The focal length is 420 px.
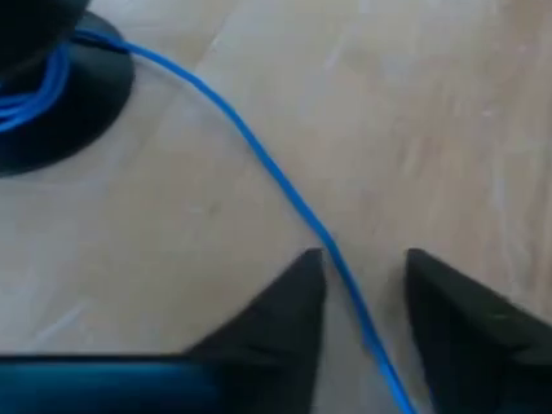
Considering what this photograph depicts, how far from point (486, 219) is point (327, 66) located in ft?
0.234

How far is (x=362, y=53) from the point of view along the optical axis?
0.141 meters

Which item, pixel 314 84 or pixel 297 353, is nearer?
pixel 297 353

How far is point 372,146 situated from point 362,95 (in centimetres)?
2.0

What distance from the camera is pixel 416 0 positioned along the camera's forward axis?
148 mm

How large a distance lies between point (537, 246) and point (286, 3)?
0.390 ft

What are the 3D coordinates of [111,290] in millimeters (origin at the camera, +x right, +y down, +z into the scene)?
(-42, 22, 114)

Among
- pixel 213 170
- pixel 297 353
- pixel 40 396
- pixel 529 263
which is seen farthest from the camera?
pixel 213 170

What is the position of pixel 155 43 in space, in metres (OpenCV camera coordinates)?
(-0.042, -0.057, 0.152)

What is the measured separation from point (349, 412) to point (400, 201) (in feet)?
0.185

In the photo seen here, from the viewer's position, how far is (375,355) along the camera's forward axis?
100mm

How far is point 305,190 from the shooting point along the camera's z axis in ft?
0.399

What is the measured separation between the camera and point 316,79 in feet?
0.454

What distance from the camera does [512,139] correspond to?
0.120 meters

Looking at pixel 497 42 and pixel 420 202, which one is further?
pixel 497 42

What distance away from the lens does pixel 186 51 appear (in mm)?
149

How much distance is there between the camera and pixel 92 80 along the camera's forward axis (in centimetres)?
14.4

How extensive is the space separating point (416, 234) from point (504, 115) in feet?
0.165

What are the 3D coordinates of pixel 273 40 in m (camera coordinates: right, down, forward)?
(-0.001, -0.058, 0.148)

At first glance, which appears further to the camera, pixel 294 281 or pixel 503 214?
pixel 503 214

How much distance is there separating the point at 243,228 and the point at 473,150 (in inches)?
2.82

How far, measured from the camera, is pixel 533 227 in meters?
0.108

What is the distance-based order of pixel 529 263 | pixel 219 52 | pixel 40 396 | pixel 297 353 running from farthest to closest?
pixel 219 52 > pixel 529 263 > pixel 297 353 > pixel 40 396
